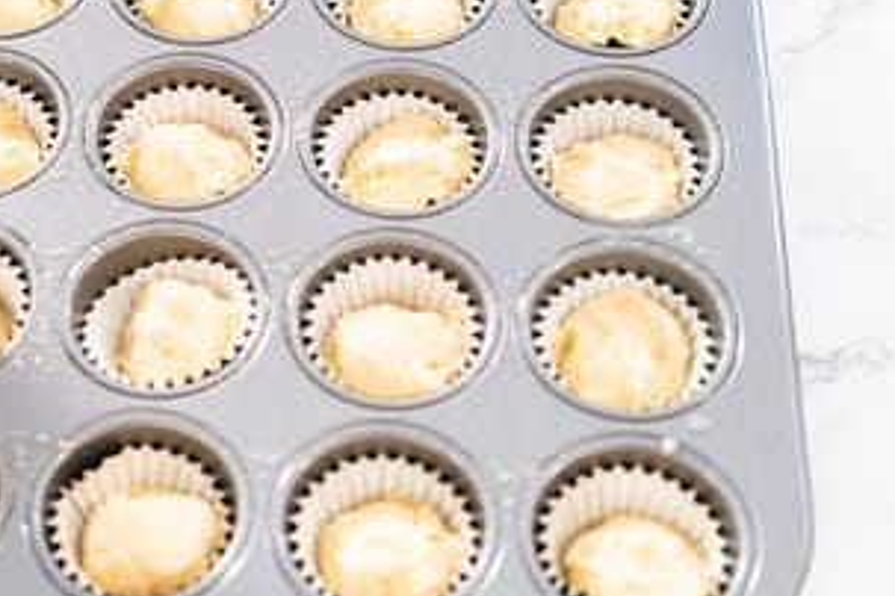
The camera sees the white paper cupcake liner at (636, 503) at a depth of seven hundred ninety-six millimetres.
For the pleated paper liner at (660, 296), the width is forty-six millimetres.
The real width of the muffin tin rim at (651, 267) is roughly fifty-six millimetres.
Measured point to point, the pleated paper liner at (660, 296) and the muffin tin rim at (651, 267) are eight millimetres apart.
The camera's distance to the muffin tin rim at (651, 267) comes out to eight hundred thirty-three millimetres.
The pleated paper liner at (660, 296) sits eight hundred thirty-one millimetres from the camera.
